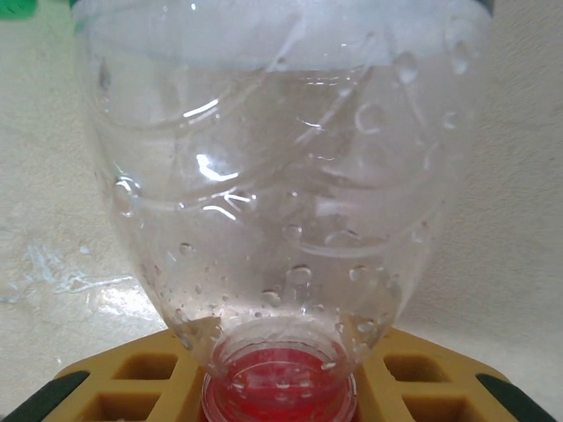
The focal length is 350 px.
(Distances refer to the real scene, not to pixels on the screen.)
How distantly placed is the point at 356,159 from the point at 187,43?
0.07 meters

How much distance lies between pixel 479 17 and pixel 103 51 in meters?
0.12

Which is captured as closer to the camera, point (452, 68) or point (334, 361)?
point (334, 361)

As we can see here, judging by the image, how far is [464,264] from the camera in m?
0.11

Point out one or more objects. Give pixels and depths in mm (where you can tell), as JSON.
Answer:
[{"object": "clear red-capped bottle", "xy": [281, 175]}, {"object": "bench", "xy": [529, 175], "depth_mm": 103}]

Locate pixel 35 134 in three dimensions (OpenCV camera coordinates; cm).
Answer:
(-8.7, -2.7, 12.2)

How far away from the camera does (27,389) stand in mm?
138

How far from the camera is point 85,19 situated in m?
0.12

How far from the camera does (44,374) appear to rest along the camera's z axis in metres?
0.14

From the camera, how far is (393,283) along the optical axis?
113 mm

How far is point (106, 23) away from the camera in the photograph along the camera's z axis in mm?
117

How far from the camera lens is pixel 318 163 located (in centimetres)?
10.6

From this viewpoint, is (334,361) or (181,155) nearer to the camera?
(334,361)

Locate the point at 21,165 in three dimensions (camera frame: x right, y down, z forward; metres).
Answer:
(-0.093, -0.016, 0.124)

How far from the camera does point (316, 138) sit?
0.10 meters

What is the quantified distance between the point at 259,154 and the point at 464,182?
0.06 metres

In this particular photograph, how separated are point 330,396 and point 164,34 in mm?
115

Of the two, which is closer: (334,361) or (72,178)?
(334,361)
